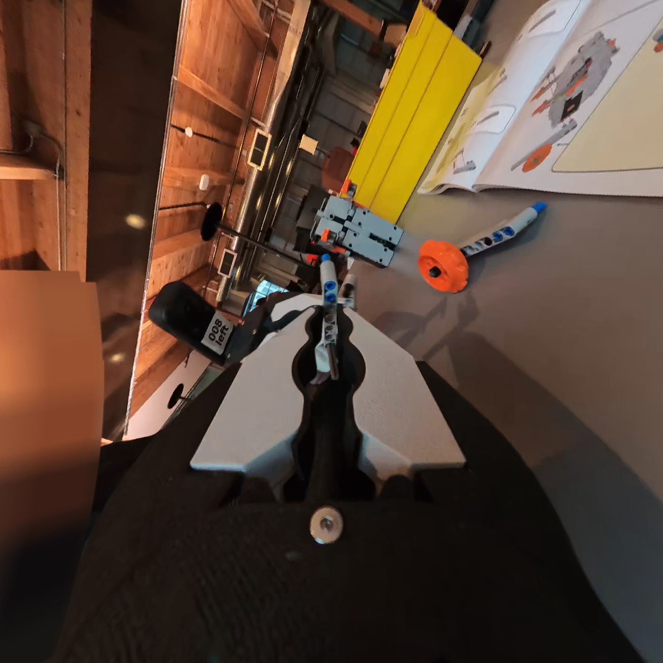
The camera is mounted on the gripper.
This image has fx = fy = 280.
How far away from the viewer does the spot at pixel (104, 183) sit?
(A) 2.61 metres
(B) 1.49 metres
(A)
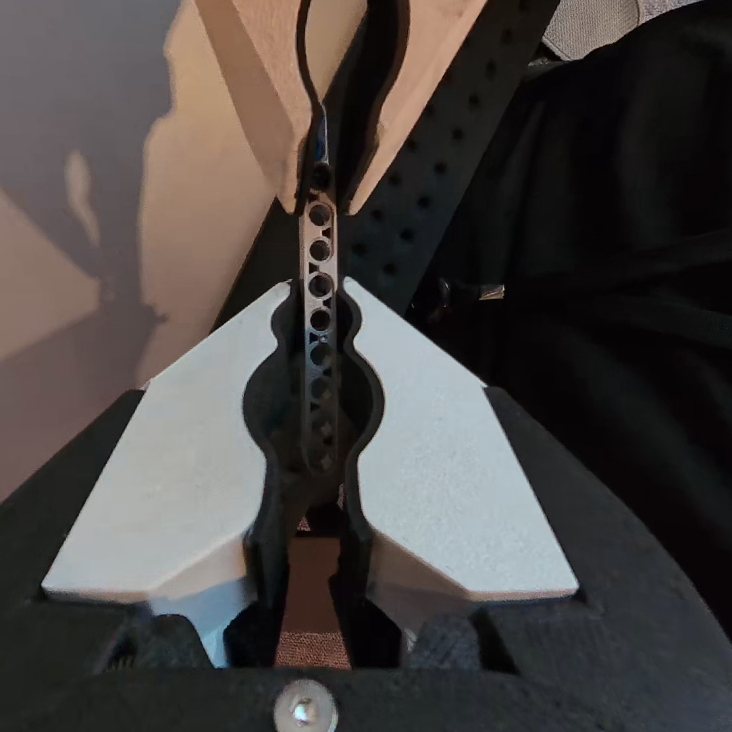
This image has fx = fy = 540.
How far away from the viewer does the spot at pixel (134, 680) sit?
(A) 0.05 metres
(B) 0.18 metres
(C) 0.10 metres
(A)
